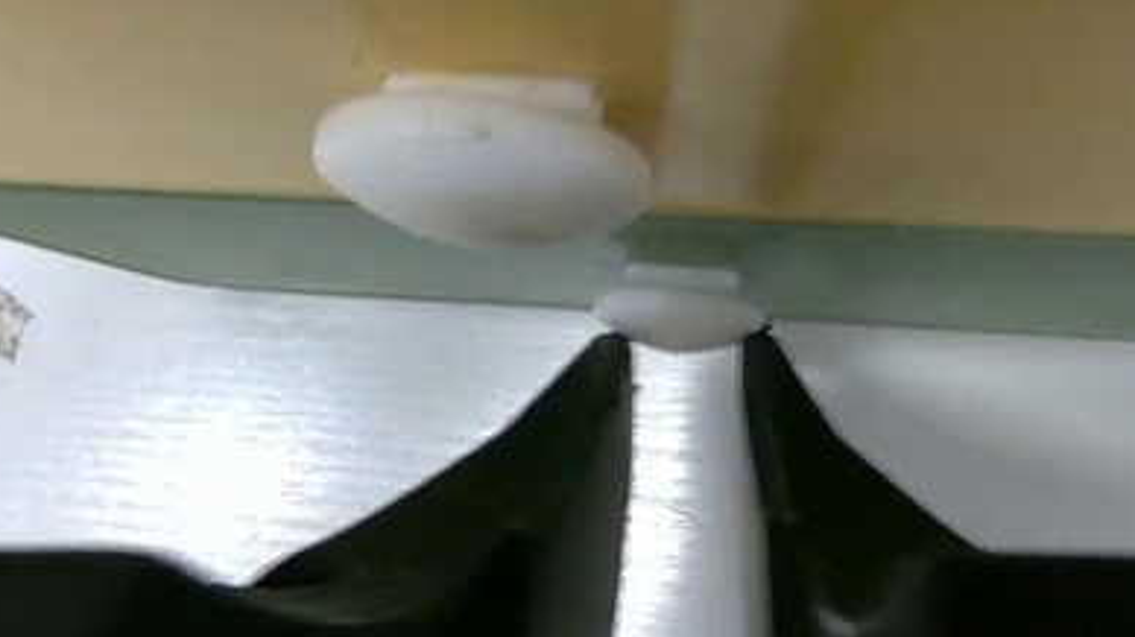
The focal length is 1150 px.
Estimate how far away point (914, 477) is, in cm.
17.3
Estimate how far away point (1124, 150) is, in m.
0.09
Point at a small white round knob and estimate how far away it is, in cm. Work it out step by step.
Location: (463, 159)
Endpoints: (314, 160), (647, 160)
Apparent size = 647 - 314 = 333 px
Actual size ~ 2.4 cm
Depth = focal length * actual size / apparent size = 1150 * 2.4 / 333 = 8.3 cm
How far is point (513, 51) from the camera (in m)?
0.08
